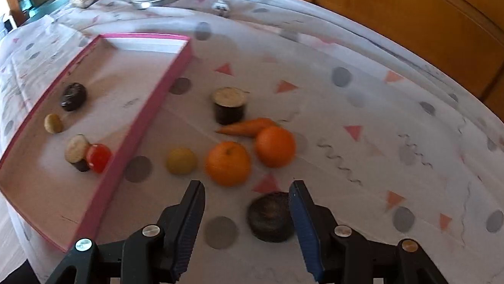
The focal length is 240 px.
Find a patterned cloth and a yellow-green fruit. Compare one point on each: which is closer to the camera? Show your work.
Patterned cloth: pixel (402, 154), depth ≈ 24.2 cm
Yellow-green fruit: pixel (180, 162), depth ≈ 20.9 cm
Comparison: 20.9 < 24.2
Closer: yellow-green fruit
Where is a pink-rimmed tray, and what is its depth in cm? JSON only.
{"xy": [127, 73], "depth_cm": 30.4}
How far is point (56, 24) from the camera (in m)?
0.467
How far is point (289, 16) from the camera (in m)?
0.395
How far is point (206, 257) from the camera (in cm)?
17.4
